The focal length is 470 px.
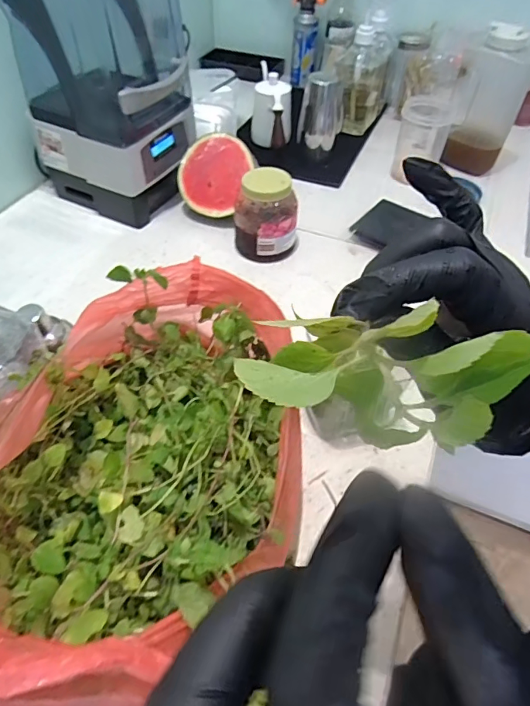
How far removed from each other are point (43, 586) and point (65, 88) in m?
0.705

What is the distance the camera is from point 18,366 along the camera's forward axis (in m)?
0.599

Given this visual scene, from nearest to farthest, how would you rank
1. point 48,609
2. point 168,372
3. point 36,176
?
1. point 48,609
2. point 168,372
3. point 36,176

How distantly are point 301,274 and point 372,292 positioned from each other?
63.1cm

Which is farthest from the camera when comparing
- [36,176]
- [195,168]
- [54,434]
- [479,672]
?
[36,176]

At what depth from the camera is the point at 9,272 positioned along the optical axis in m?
0.758

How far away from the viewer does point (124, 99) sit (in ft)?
2.208

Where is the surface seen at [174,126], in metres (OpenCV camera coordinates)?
(-0.165, -0.414, 0.826)

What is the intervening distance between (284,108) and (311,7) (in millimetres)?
405

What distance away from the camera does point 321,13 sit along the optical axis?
44.62 inches

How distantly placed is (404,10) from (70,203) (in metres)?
0.845

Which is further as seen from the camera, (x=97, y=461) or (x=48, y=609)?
(x=97, y=461)

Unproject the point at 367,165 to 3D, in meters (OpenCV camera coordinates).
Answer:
(0.224, -0.410, 1.012)

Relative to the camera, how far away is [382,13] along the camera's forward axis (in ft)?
3.265

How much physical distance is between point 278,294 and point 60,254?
0.388 meters

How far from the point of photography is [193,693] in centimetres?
8.9

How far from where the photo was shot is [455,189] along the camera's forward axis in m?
0.214

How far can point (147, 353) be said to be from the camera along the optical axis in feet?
1.690

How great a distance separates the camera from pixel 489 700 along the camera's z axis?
9.4 cm

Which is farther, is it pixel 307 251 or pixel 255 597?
pixel 307 251

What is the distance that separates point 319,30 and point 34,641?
53.02 inches

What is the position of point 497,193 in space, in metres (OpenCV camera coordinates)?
(0.478, -0.330, 0.966)
